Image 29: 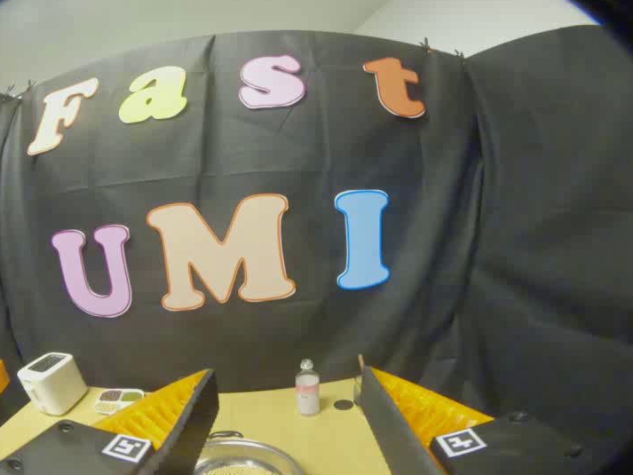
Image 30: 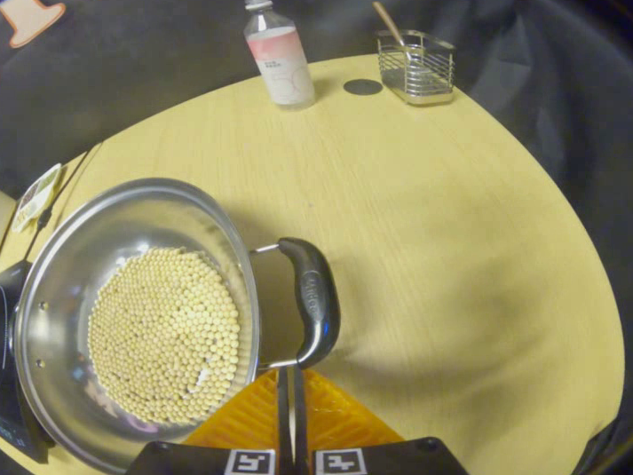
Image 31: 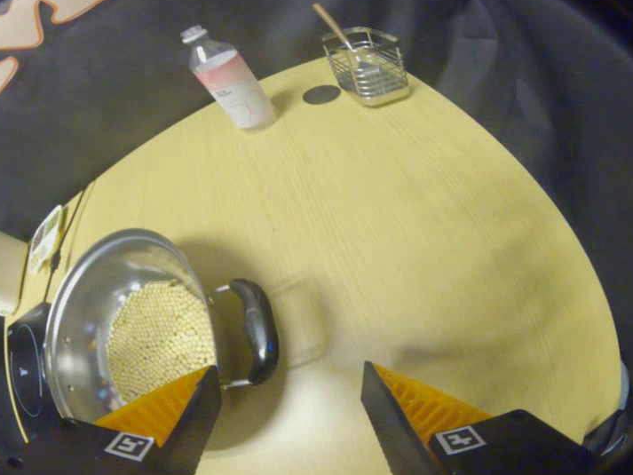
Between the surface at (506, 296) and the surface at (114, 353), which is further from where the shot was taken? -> the surface at (114, 353)
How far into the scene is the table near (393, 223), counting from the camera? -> 24.7 cm
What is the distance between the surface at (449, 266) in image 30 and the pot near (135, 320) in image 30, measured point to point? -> 28.1 cm
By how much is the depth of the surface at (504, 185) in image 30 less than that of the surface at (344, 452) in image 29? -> 22.8 cm
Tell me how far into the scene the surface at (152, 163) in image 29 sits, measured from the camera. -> 65.9 cm
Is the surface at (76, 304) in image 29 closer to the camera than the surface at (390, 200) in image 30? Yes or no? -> no
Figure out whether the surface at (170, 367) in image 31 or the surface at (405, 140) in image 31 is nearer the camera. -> the surface at (170, 367) in image 31
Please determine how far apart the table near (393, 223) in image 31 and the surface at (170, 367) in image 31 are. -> 27.0 cm
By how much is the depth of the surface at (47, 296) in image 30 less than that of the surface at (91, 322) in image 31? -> 6.5 cm
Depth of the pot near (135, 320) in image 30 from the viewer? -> 21.6 cm
